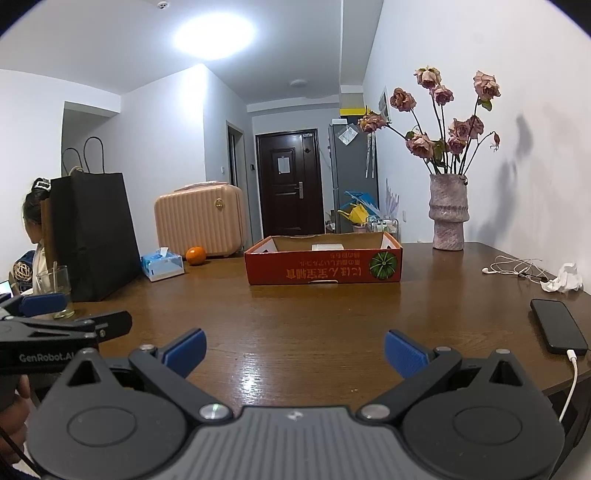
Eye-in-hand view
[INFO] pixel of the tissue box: column 163, row 265
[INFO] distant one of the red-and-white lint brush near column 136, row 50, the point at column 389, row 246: Not found.
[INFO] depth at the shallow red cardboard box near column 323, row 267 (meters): 0.546
